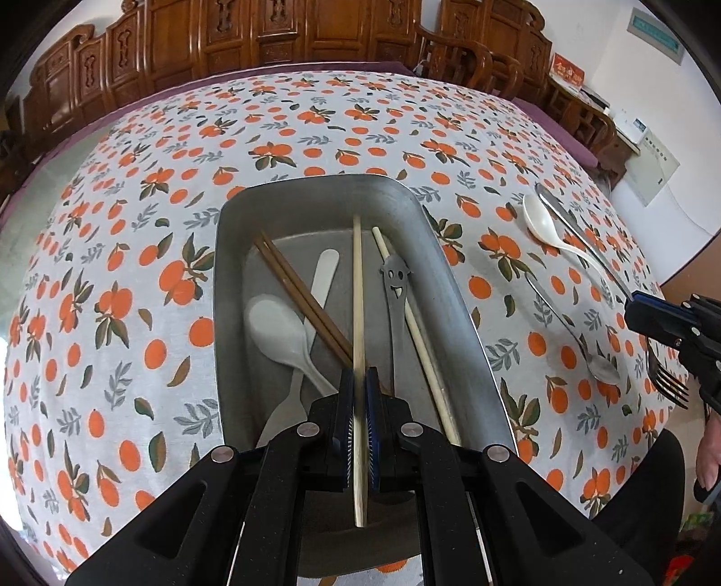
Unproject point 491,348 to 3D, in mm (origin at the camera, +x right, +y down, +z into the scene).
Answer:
(96, 30, 185)

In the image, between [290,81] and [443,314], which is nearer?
[443,314]

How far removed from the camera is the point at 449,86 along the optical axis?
0.48m

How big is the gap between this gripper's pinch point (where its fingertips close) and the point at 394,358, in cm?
4.7

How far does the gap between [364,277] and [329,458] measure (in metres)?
0.14

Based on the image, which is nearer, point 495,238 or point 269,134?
point 495,238

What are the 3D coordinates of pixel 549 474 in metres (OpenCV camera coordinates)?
(0.142, 0.126, 0.143)

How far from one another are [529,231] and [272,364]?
11.06 inches

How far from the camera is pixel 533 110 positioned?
868 millimetres

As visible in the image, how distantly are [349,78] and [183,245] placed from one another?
0.48 meters

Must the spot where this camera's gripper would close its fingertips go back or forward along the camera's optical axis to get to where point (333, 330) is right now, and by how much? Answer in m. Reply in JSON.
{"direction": "forward", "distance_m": 0.035}

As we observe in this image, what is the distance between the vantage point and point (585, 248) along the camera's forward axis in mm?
266

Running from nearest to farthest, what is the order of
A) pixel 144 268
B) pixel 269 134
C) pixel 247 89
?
pixel 144 268
pixel 269 134
pixel 247 89

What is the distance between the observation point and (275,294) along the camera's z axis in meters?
0.18

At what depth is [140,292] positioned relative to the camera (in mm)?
170

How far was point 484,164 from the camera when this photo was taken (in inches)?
11.99

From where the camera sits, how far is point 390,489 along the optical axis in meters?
0.07

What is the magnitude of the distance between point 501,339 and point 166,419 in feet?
0.79

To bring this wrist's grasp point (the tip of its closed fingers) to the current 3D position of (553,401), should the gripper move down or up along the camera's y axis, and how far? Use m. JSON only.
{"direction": "down", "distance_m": 0.040}

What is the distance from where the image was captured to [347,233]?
0.687 feet

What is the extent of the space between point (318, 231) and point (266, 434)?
0.481ft

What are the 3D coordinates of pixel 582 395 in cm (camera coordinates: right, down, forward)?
(19.4, 7.7, 17.5)

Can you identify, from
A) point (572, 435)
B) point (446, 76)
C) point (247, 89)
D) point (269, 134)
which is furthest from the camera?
point (446, 76)

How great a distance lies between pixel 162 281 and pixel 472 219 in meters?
0.28

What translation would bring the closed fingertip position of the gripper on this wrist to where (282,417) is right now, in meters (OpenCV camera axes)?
(-0.044, 0.028, 0.015)

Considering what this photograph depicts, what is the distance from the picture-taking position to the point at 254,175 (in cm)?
24.0

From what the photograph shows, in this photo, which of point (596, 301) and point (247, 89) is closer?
point (596, 301)
